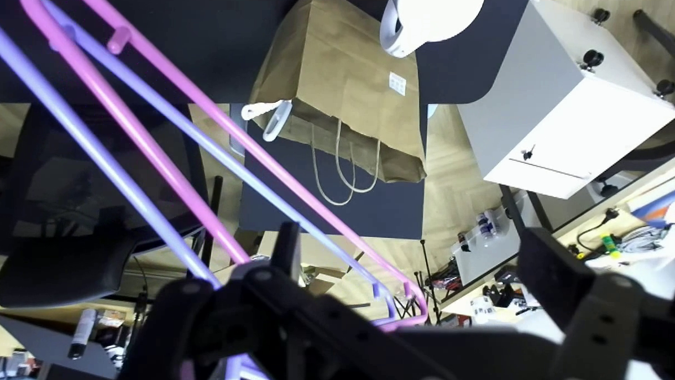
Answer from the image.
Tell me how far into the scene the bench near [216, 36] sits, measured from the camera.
78.6 centimeters
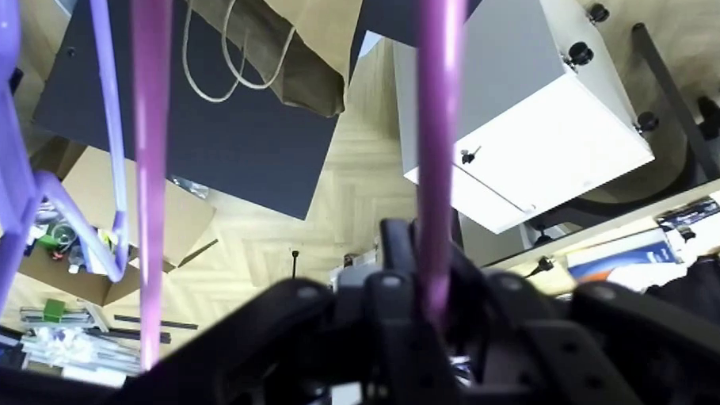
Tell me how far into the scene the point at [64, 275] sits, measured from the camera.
230.7 centimeters
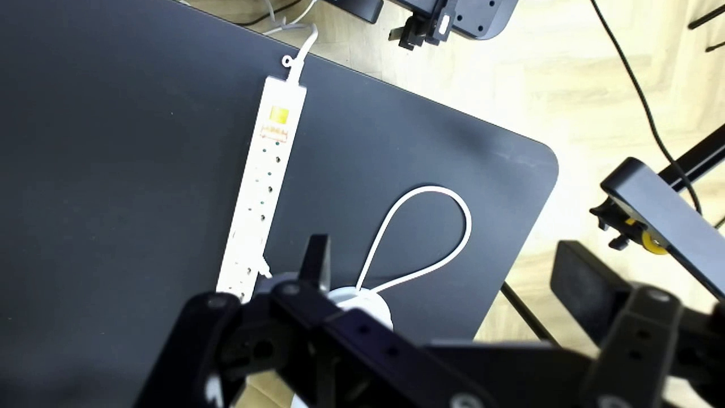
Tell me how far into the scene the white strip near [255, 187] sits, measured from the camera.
55.0 centimeters
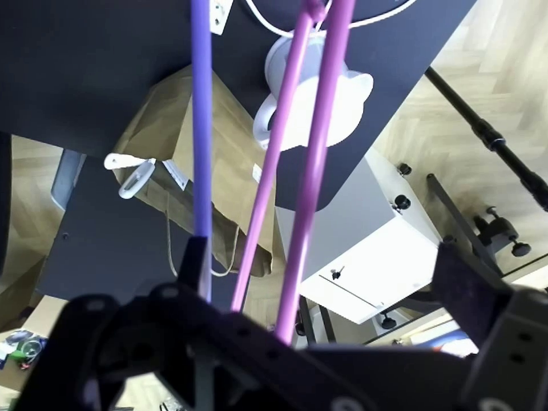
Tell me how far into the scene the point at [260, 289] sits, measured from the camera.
242.8 centimeters
